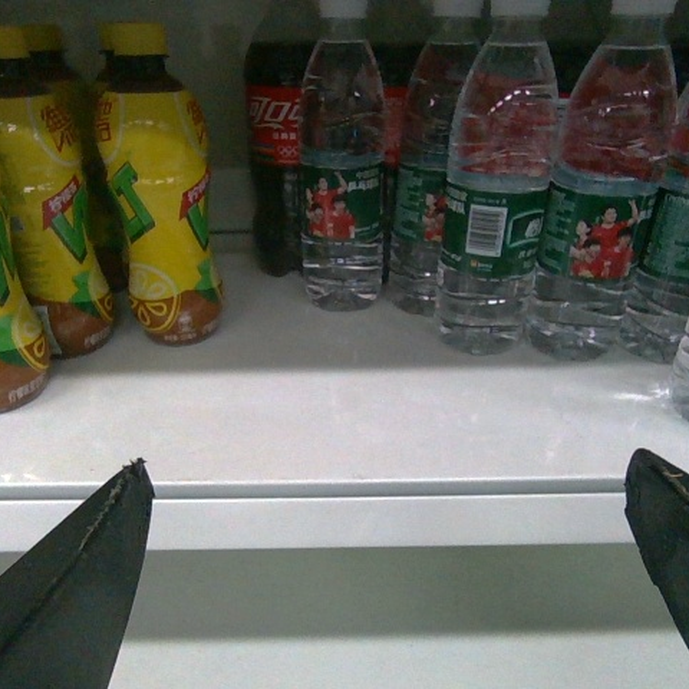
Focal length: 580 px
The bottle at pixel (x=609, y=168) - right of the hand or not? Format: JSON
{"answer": true}
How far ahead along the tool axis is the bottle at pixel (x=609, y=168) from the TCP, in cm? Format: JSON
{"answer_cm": 26.2}
